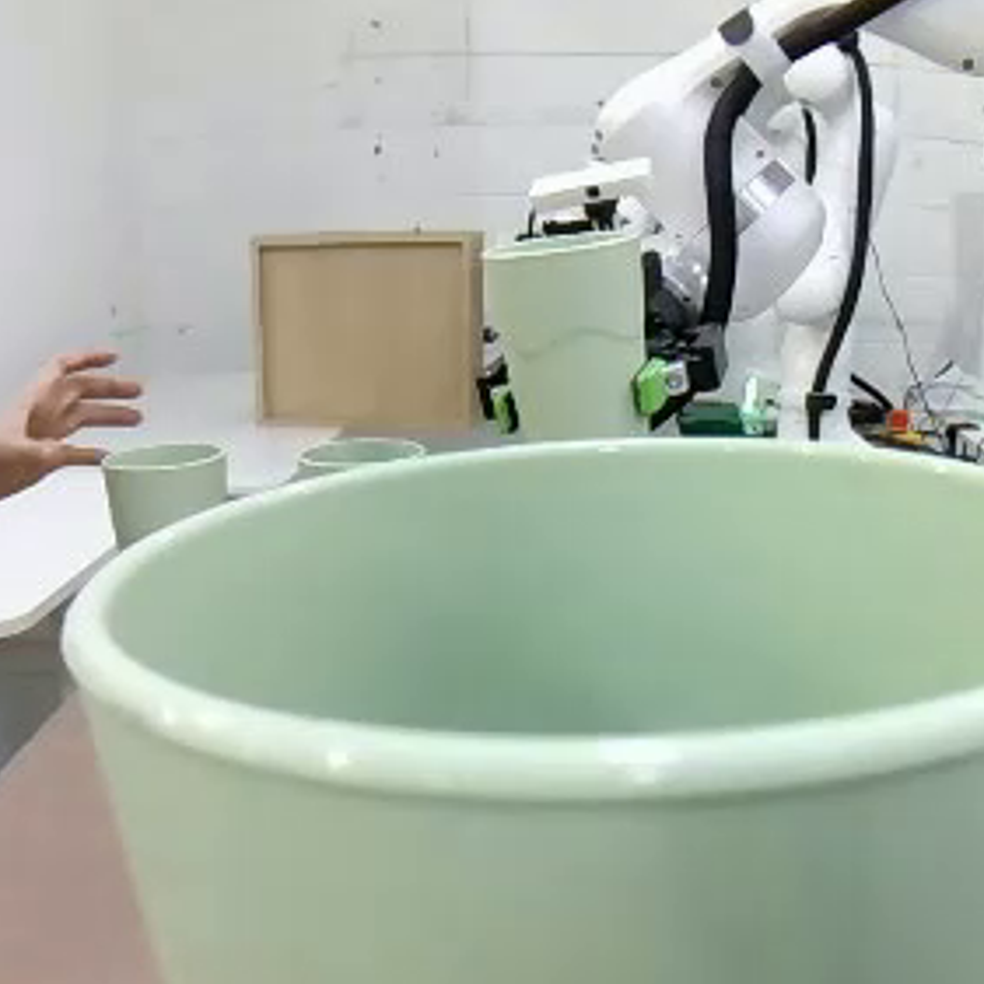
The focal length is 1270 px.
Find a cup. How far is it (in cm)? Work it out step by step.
Pixel: (159, 484)
Opposite edges: (111, 499), (225, 480)
Apparent size = sqrt((225 - 111)^2 + (499 - 480)^2) = 116 px
Physical size: about 8.0 cm
Depth = focal length * physical size / apparent size = 1270 * 8.0 / 116 = 87.6 cm
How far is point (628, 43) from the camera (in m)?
3.317
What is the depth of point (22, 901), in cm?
61.9
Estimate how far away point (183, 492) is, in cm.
83.4
